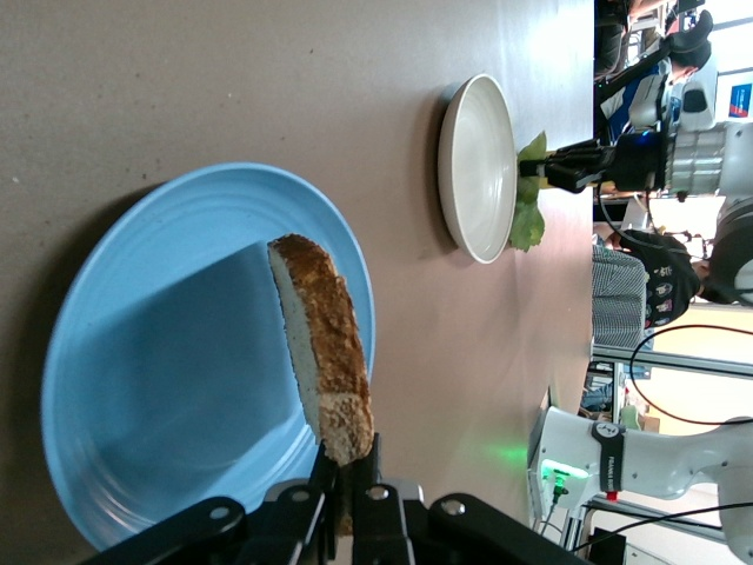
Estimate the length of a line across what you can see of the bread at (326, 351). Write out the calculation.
Actual size ≈ 7.9 cm
Edges: (300, 235), (351, 462)
Size in pixels = √((351 - 300)² + (462 - 235)²) = 233 px
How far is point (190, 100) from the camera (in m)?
0.22
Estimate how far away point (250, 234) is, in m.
0.25
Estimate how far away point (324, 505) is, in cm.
12.0
